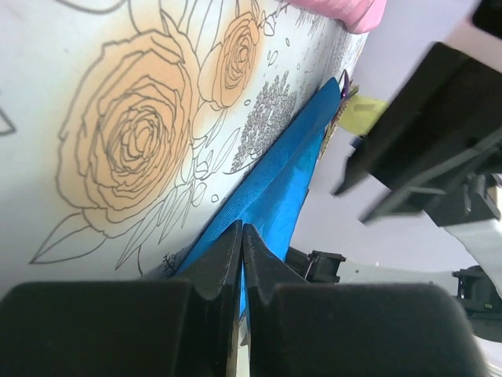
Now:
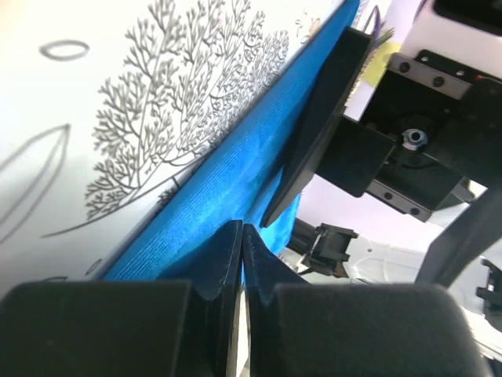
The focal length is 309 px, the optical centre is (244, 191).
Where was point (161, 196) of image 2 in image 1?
[244, 174]
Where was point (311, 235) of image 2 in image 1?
[304, 262]
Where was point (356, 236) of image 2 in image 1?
[344, 259]
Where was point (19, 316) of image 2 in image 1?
on the gripper
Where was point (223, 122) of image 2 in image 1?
[268, 139]
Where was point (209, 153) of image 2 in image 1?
[260, 156]
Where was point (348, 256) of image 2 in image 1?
[339, 278]
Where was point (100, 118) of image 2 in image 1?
[244, 127]
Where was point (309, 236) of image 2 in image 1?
[302, 264]
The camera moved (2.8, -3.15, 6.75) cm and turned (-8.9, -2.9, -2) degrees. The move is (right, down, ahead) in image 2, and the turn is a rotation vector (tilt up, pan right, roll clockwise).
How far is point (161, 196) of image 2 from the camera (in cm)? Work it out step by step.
Same point in image 1: (244, 174)
Lens distortion: small
Without the rotation = (244, 174) rotated by (8.9, 2.9, 2) degrees = (261, 125)
Disparity in x = 261 - 161 = 100 px
Pixels from centre = 261 - 244 = 17 px
Depth = (focal length * move right - pixels from centre * move ahead) / disparity = (309 * 2.8 - 17 * 6.75) / 100 = (865.2 - 114.75) / 100 = 750.45 / 100 = 7.5 cm
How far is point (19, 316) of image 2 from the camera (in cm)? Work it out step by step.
Same point in image 1: it moves with the camera, so can't triangulate
Depth by eye ≈ 3.1 cm
